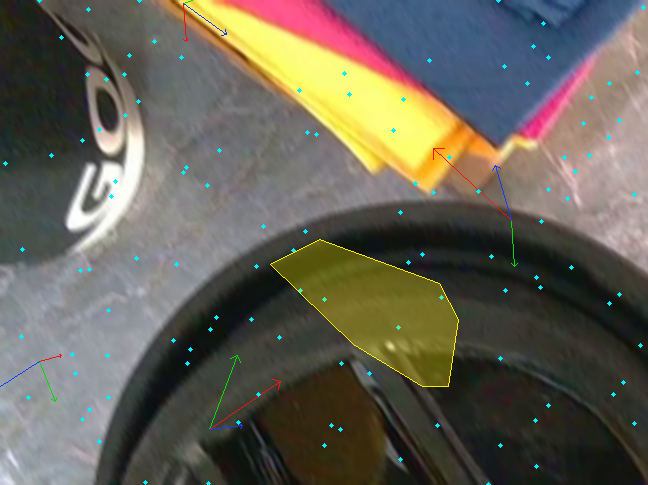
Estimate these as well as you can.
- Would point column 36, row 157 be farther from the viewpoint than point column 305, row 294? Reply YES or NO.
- YES
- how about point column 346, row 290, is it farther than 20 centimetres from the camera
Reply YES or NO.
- NO
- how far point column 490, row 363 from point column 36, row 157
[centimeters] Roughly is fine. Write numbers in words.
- twelve centimetres
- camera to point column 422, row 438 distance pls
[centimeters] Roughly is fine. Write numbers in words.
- nine centimetres
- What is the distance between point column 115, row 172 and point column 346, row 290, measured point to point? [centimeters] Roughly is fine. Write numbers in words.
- fourteen centimetres
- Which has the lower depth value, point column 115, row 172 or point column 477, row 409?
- point column 477, row 409
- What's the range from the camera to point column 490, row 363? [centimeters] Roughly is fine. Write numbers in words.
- nine centimetres
